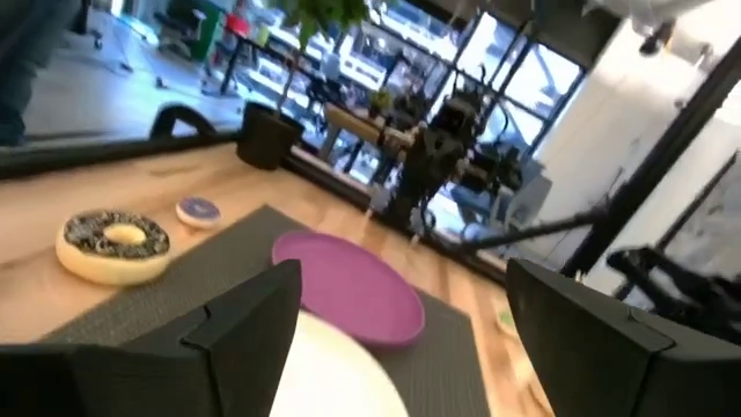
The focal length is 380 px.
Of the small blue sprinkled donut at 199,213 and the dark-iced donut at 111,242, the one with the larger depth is the small blue sprinkled donut.
